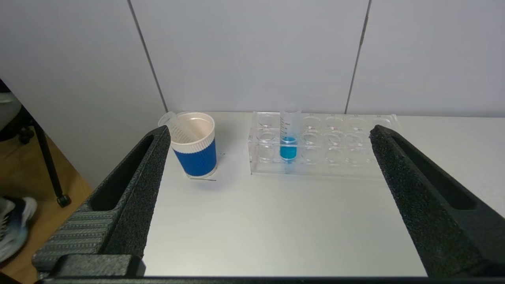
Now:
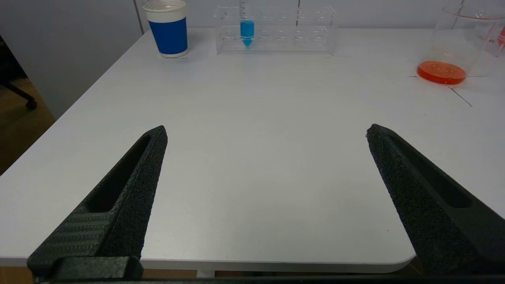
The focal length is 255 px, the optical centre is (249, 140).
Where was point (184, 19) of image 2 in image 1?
[212, 142]
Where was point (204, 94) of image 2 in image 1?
[235, 266]
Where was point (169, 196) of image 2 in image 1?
out of view
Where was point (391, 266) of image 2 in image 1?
out of view
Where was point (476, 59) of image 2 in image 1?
out of view
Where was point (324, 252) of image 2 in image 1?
out of view
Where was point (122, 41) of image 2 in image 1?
[150, 121]
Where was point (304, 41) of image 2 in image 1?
[357, 164]
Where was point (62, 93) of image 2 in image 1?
[92, 158]
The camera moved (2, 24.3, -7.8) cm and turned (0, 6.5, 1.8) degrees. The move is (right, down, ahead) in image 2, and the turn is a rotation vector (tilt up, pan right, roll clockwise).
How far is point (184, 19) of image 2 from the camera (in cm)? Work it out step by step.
Same point in image 1: (212, 142)
Lens distortion: small
With the camera's turn undone = (212, 142) rotated by (0, -6.5, -1.8) degrees = (182, 144)
Parallax in y = 144 − 19 = 125 px
Pixels from centre = 144 − 140 = 4 px
Depth = (focal length × move down − pixels from centre × move ahead) ÷ parallax = (255 × 24.3 − 4 × (-7.8)) ÷ 125 = (6196.5 − (-31.2)) ÷ 125 = 6227.7 ÷ 125 = 49.8 cm
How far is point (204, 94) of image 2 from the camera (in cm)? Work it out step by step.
Same point in image 1: (235, 266)
Lens distortion: small
With the camera's turn undone = (235, 266) rotated by (0, -6.5, -1.8) degrees = (210, 268)
Parallax in y = 268 − 94 = 174 px
Pixels from centre = 268 − 140 = 128 px
Depth = (focal length × move down − pixels from centre × move ahead) ÷ parallax = (255 × 24.3 − 128 × (-7.8)) ÷ 174 = (6196.5 − (-998.4)) ÷ 174 = 7194.9 ÷ 174 = 41.4 cm
